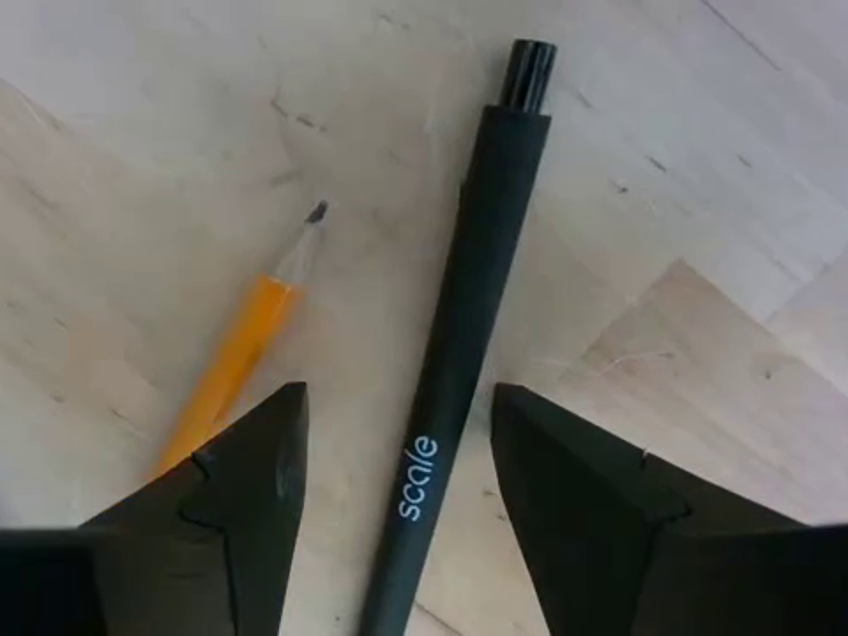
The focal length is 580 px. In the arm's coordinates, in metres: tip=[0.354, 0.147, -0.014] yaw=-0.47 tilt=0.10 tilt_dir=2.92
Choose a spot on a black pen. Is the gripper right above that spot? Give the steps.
Black pen: at (453, 336)
Where the gripper would land: (413, 410)
Gap right in the picture ≈ 0.007 m
Gap up in the picture ≈ 0.018 m
Picture right, in the arm's axes = (cos(yaw), sin(yaw)) = (cos(-0.47), sin(-0.47)) = (0.892, -0.453)
Picture up, in the arm's axes = (-sin(yaw), cos(yaw)) = (0.453, 0.892)
Move = gap right * picture right + gap up * picture up = 0.007 * (0.892, -0.453) + 0.018 * (0.453, 0.892) = (0.014, 0.013) m
Goal = tip + move = (0.354, 0.147) + (0.014, 0.013) = (0.368, 0.160) m
Length of the move = sqrt(0.014^2 + 0.013^2) = 0.019 m
Lined up (within 0.02 m)? 0.019 < 0.02, so yes
